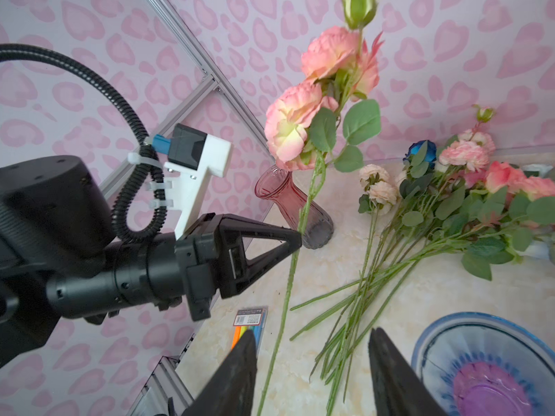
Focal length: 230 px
### To tap the vase at 291,204 on the edge farthest from the gripper, which edge should the gripper aim for, right or left as seen by the camera?
left

### To focus on the vase at 291,204 instead of the pink rose at 332,49, should a photographer set the lens farther or nearer?
farther

